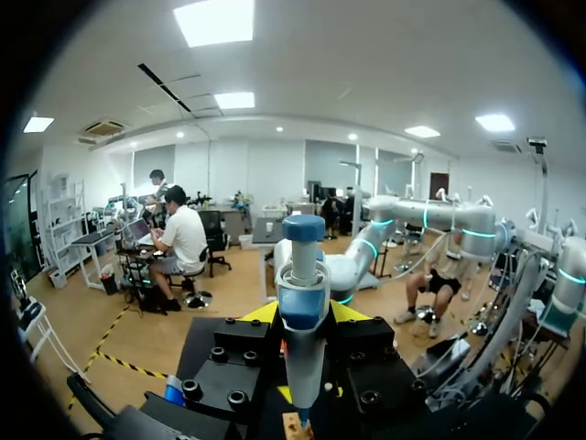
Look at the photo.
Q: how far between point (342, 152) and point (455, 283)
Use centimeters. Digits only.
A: 498.1
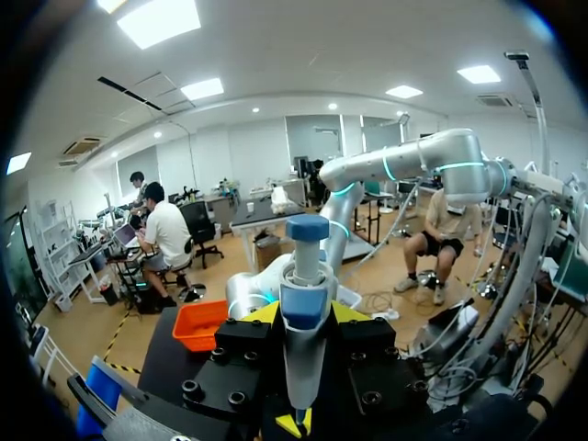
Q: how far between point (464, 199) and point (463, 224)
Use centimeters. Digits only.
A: 141.2
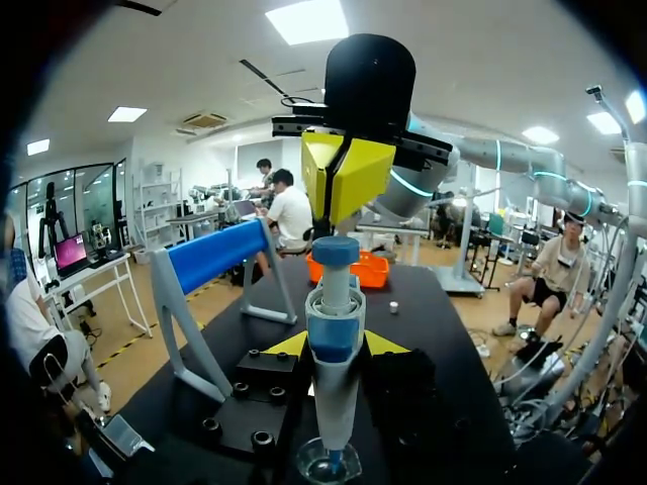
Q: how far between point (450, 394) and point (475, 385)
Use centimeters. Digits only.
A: 6.7
